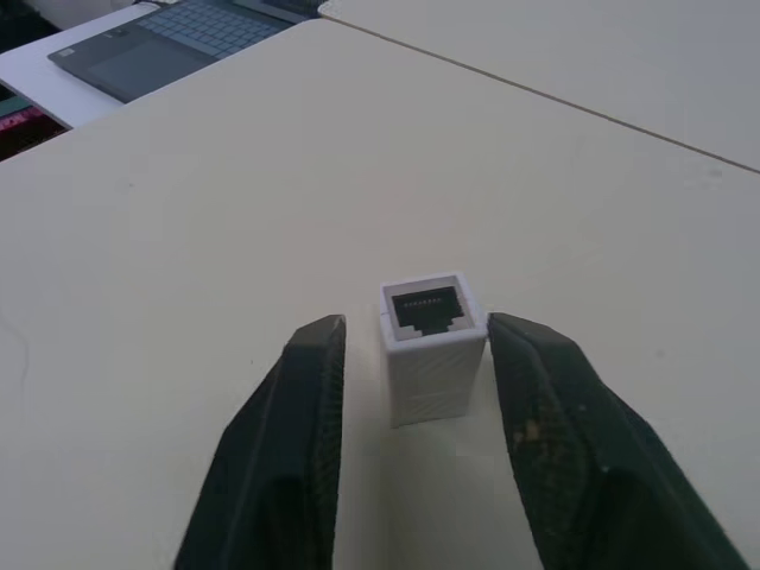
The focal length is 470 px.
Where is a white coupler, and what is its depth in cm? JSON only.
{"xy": [431, 347], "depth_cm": 9.5}
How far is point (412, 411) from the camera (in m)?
0.114
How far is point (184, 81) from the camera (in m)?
0.272
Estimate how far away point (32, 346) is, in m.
0.151
